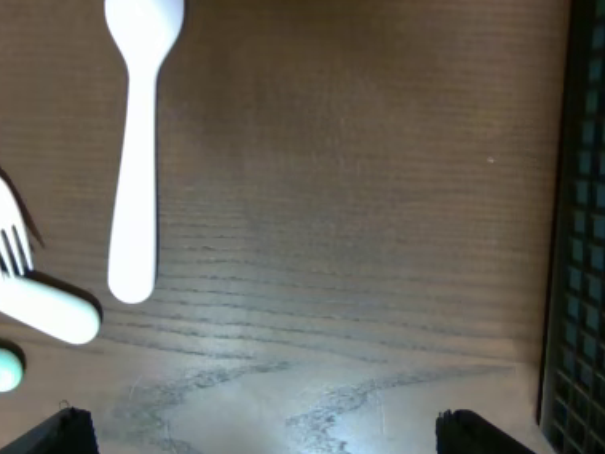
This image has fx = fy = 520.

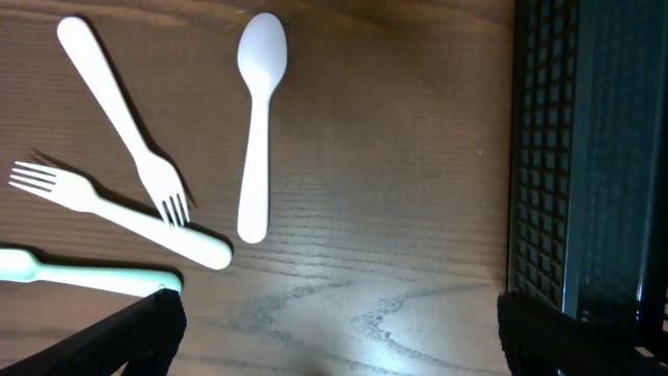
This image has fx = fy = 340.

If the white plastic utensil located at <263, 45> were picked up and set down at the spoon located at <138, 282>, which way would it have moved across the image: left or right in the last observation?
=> left
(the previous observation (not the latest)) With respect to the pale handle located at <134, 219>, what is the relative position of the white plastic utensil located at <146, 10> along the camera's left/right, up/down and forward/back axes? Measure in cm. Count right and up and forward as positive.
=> 1.0, 8.7, -2.2
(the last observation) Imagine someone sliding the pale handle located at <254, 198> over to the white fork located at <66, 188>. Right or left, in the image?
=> left
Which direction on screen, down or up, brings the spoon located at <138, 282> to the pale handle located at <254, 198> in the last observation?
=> up
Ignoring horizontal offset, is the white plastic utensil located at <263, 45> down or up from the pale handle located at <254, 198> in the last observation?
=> up
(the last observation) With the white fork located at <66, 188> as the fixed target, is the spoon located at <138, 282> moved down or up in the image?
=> up
